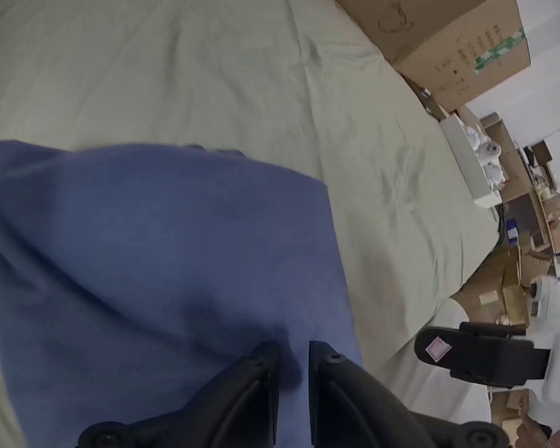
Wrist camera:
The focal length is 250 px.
Which one is more in the foreground, the surface at (299, 61) or the surface at (306, 157)?
[A] the surface at (299, 61)
[B] the surface at (306, 157)
B

the depth at the surface at (280, 46)?
[A] 56.4 cm
[B] 29.2 cm
B

Which is at a greater distance from the camera, the surface at (311, 57) or the surface at (356, 210)?
[A] the surface at (311, 57)
[B] the surface at (356, 210)
A

The surface at (416, 44) closer than the surface at (127, 70)?
[A] No
[B] Yes
A

